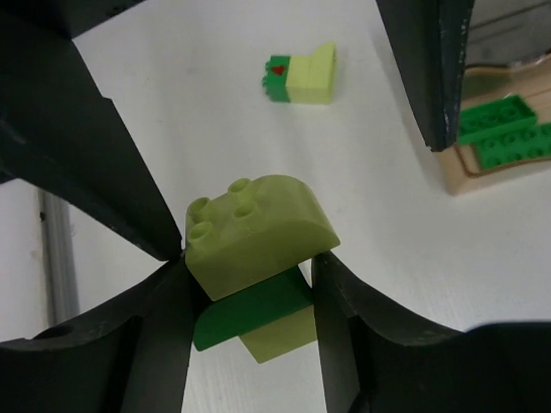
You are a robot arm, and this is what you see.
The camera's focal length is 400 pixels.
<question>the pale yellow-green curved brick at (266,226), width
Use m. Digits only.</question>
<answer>0.047</answer>
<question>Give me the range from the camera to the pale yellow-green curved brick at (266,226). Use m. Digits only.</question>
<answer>0.123</answer>
